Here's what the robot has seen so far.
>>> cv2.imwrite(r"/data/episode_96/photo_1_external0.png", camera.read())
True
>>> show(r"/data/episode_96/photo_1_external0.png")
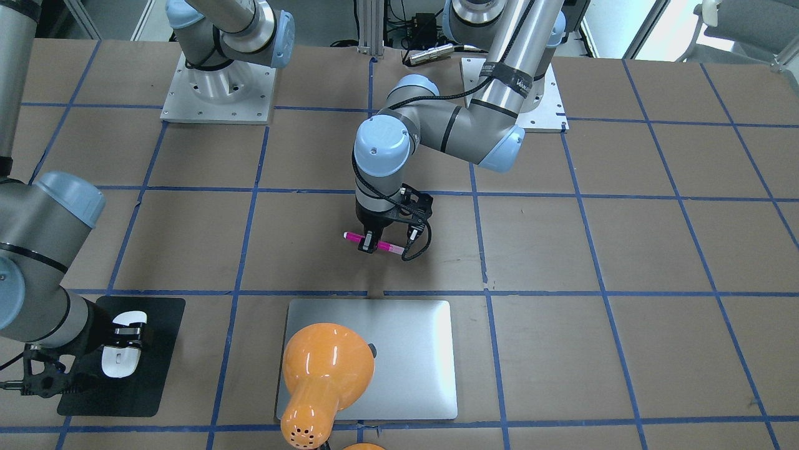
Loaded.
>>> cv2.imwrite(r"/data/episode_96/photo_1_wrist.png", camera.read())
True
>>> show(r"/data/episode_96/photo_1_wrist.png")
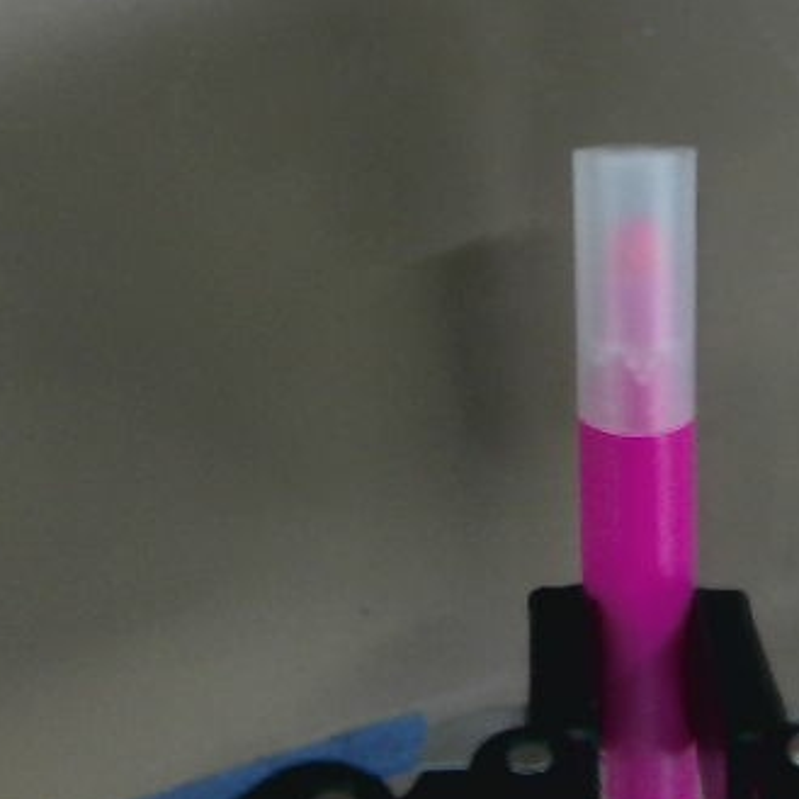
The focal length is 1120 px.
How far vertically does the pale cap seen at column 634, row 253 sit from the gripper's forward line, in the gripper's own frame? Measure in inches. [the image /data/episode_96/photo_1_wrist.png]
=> 2.3 up
